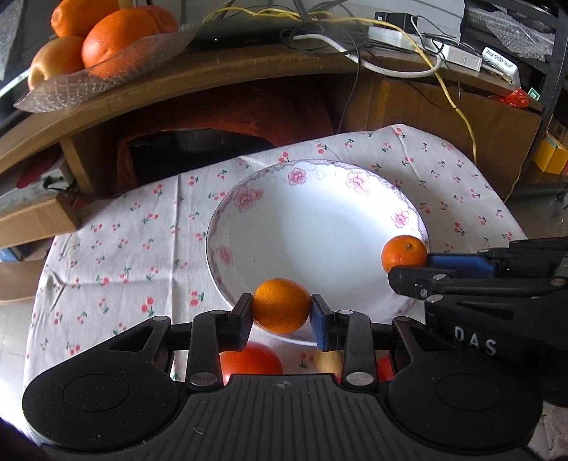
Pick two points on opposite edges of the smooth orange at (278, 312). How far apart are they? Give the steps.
True size ~ 3.0 cm
Endpoints: (272, 331), (289, 280)
Size in pixels = sqrt((289 - 272)**2 + (331 - 280)**2) = 54 px
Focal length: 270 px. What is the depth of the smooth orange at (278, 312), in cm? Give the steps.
Depth = focal length * true size / size in pixels = 270 * 3.0 / 54 = 15.0 cm
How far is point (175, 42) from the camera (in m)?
0.201
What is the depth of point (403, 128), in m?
0.311
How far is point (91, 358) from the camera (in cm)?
5.8
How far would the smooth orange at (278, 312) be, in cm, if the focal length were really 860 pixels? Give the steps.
Depth = focal length * true size / size in pixels = 860 * 3.0 / 54 = 47.8 cm
